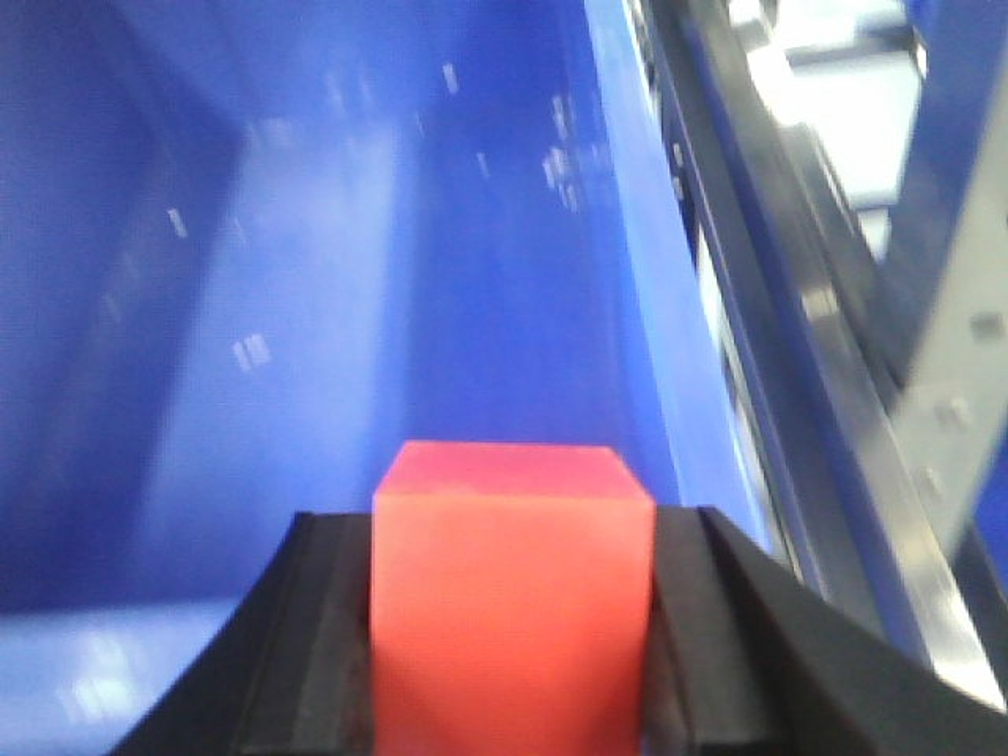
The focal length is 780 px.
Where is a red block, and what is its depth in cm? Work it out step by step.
Location: (512, 552)
Edges: (373, 597), (650, 605)
Size in pixels = √((650 - 373)² + (605 - 597)²) = 277 px
Actual size ≈ 3.3 cm
Depth = focal length · actual size / size in pixels = 780 · 3.3 / 277 = 9.3 cm
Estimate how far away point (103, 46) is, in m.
0.529
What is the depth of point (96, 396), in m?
0.450
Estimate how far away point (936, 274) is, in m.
0.297
